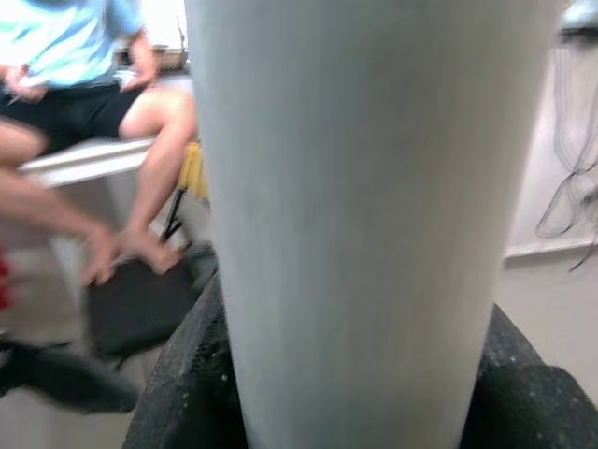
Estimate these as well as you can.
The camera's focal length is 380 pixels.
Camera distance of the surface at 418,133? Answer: Depth: 4.6 centimeters.
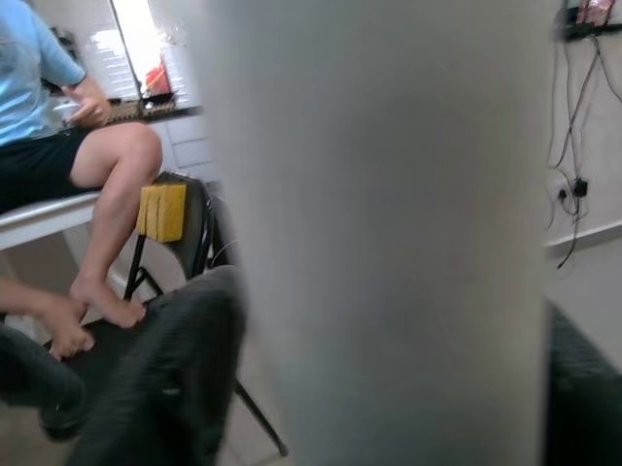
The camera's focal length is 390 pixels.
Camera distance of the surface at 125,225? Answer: Depth: 94.2 centimeters.
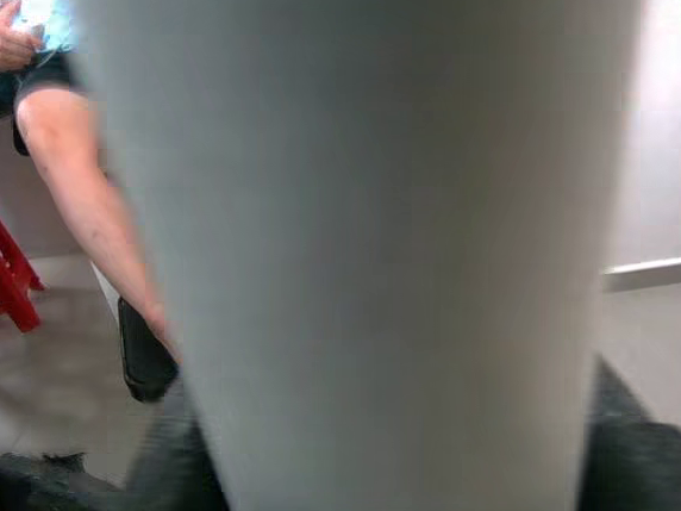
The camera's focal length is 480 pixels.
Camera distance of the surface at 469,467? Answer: Depth: 6.1 centimeters.
